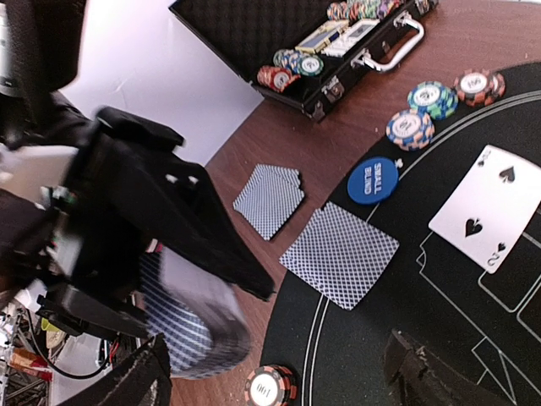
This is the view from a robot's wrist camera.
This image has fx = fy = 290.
<question>Give the depth of the surface at (x=304, y=390) relative to the camera.
a. 35.7 centimeters b. 25.3 centimeters c. 17.9 centimeters d. 50.3 centimeters</question>
<answer>c</answer>
<question>Give the depth of the surface at (x=235, y=213) relative to the camera.
a. 19.6 centimeters b. 36.0 centimeters</question>
<answer>b</answer>
<question>Give the depth of the surface at (x=394, y=200) relative to the camera.
a. 45.6 centimeters b. 21.9 centimeters</question>
<answer>b</answer>
<question>Give the depth of the surface at (x=167, y=48) relative to the camera.
a. 20.2 centimeters b. 29.9 centimeters c. 44.3 centimeters d. 65.7 centimeters</question>
<answer>c</answer>
<question>Give the depth of the surface at (x=482, y=57) relative to the camera.
a. 22.3 centimeters b. 14.6 centimeters</question>
<answer>a</answer>
<question>Give the depth of the surface at (x=473, y=181) relative to the camera.
a. 8.9 centimeters b. 2.2 centimeters c. 4.5 centimeters d. 17.8 centimeters</question>
<answer>d</answer>
<question>Tell me how far into the scene the surface at (x=171, y=209) sits, measured from the camera.
a. 6.9 centimeters b. 10.1 centimeters c. 15.0 centimeters</question>
<answer>b</answer>
